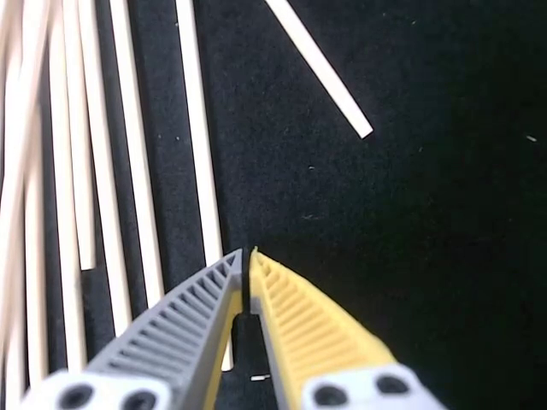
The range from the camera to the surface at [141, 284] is 0.146 metres.
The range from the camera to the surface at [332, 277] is 0.139 metres.
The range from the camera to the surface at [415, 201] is 0.137 metres.
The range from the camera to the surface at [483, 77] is 0.138 metres.
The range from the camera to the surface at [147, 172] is 0.147 metres.
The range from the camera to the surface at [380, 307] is 0.137 metres.
